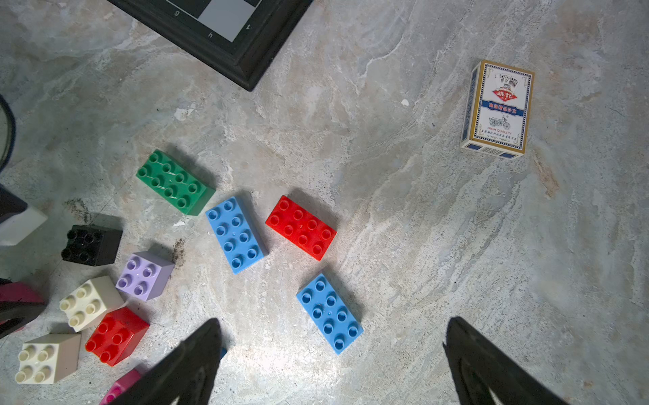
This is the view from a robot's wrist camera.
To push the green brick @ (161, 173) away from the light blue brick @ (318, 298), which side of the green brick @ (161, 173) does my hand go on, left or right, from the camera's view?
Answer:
Right
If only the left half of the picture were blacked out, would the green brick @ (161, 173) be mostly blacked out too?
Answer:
Yes
